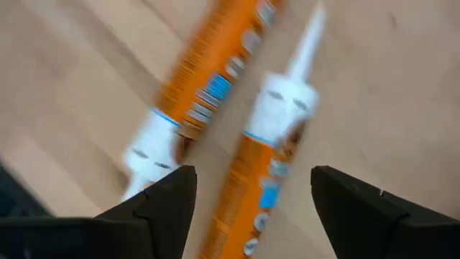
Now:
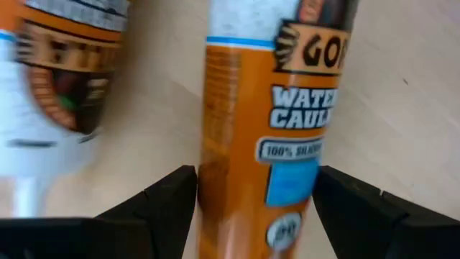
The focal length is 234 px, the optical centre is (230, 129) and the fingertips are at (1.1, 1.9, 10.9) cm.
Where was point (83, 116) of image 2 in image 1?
[182, 157]
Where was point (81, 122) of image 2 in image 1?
[180, 159]
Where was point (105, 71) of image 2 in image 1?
[197, 140]
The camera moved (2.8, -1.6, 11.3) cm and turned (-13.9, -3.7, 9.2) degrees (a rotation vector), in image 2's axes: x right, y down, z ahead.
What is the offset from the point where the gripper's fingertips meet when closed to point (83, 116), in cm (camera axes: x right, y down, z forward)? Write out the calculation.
In image 1: (182, 157)
Lens distortion: small
With the camera's turn undone = (182, 157) rotated by (13.9, 3.7, -9.2) degrees = (198, 106)
Shift in x = 198 - 83 = 115 px
Pixels from centre = 198 - 230 = -32 px
Depth = (focal length · move right - pixels from centre · move ahead) / shift = (234 · 2.8 - (-32) · 11.3) / 115 = (655.2 - (-361.6)) / 115 = 1016.8 / 115 = 8.8 cm
Right of the camera = (x - centre x) · depth / focal length = (83 - 230) · 8.8 / 234 = -5.5 cm
Down from the camera = (y - centre y) · depth / focal length = (116 - 129) · 8.8 / 234 = -0.5 cm
Offset = (right, down, depth) - fingertips = (-5.5, -0.5, 8.8) - (1.1, 1.9, 10.9) = (-6.6, -2.4, -2.1) cm
Between the fingers? no
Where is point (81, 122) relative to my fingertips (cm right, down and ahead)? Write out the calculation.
In image 1: (180, 159)
Lens distortion: small
With the camera's turn undone = (180, 159) rotated by (13.9, 3.7, -9.2) degrees = (197, 108)
Shift in x = 197 - 81 = 116 px
Pixels from centre = 197 - 230 = -33 px
Depth = (focal length · move right - pixels from centre · move ahead) / shift = (234 · 2.8 - (-33) · 11.3) / 116 = (655.2 - (-372.9)) / 116 = 1028.1 / 116 = 8.9 cm
Right of the camera = (x - centre x) · depth / focal length = (81 - 230) · 8.9 / 234 = -5.7 cm
Down from the camera = (y - centre y) · depth / focal length = (122 - 129) · 8.9 / 234 = -0.3 cm
Offset = (right, down, depth) - fingertips = (-5.7, -0.3, 8.9) - (1.1, 1.9, 10.9) = (-6.8, -2.2, -2.0) cm
Between the fingers? no
